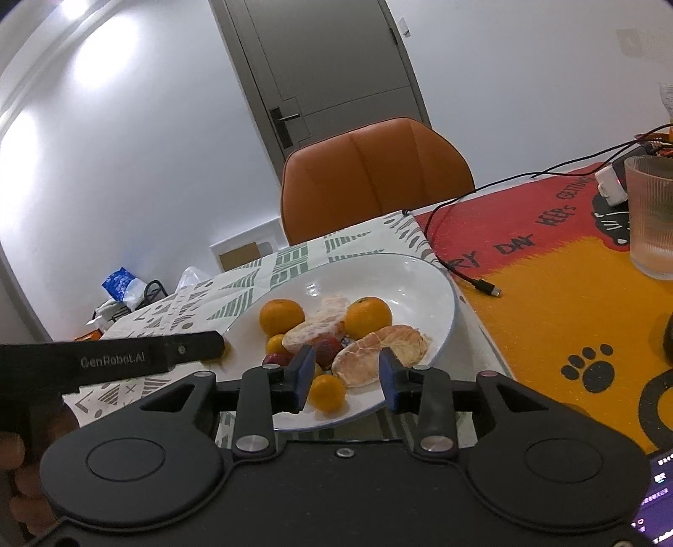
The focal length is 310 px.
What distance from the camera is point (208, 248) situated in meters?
1.750

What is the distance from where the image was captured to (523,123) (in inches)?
30.52

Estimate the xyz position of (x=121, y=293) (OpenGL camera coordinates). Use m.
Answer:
(-1.407, -0.094, -1.611)

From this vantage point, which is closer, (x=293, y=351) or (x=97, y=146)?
(x=293, y=351)

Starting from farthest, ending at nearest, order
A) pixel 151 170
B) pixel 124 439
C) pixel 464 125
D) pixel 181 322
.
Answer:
pixel 151 170, pixel 464 125, pixel 181 322, pixel 124 439

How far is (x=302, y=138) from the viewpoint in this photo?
154.0 cm

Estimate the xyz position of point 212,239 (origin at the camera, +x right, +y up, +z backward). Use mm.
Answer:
(-785, 227, -1733)

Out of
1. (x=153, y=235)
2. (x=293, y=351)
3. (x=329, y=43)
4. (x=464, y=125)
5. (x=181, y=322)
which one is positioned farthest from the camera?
(x=153, y=235)

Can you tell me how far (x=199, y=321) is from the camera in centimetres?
40.6

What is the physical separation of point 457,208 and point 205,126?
5.053 feet

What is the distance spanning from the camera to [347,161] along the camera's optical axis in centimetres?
75.2

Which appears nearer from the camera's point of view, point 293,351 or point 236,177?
point 293,351

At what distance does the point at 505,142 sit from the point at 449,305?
1001 mm

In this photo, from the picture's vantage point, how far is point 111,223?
1610 mm

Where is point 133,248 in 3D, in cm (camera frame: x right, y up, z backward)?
(-137.6, 19.2, -169.9)

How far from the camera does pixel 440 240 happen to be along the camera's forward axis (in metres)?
0.393

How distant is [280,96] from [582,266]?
5.314 feet

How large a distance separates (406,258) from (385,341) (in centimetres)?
9.5

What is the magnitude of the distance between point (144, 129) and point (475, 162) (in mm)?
1780

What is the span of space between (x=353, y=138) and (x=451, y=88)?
2.355ft

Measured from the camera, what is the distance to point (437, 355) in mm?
172

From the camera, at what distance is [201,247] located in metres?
1.743

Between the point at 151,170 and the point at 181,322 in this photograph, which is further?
the point at 151,170
